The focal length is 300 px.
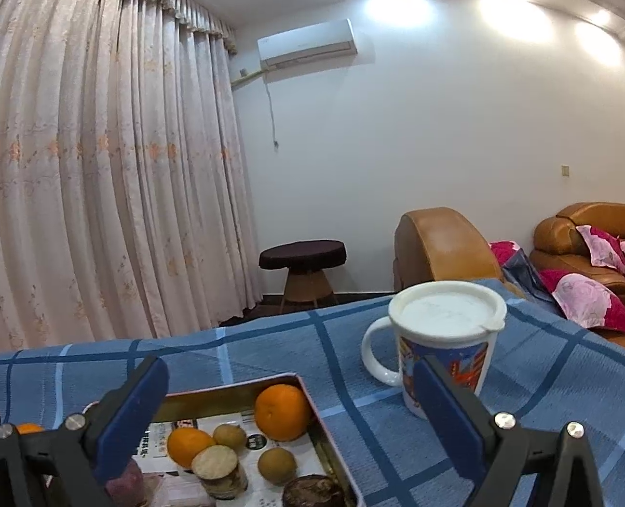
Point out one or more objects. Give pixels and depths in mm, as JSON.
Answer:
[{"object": "kiwi", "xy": [276, 464], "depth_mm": 163}, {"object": "lidded white mug", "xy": [446, 341], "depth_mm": 180}, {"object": "dark fruit", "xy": [313, 498], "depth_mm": 129}]

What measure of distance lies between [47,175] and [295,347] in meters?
1.264

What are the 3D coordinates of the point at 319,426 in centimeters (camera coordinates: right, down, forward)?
(0.7, 11.7, 17.7)

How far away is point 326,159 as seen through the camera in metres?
2.374

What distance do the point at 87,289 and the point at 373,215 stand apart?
2.068 meters

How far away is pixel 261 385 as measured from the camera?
0.766ft

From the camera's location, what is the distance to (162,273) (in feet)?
4.845

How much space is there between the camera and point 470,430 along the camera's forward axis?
61 millimetres

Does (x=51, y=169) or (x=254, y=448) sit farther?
(x=51, y=169)

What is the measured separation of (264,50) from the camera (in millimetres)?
2098

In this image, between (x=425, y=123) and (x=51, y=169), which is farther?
(x=425, y=123)

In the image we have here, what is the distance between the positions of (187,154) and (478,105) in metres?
2.258

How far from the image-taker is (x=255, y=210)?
2608mm

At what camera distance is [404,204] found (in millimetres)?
2289

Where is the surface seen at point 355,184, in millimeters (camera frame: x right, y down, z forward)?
(356, -564, 2361)

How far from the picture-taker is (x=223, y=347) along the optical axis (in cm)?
28.3

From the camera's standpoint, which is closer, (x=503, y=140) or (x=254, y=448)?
(x=254, y=448)

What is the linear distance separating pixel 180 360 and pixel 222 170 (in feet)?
6.844
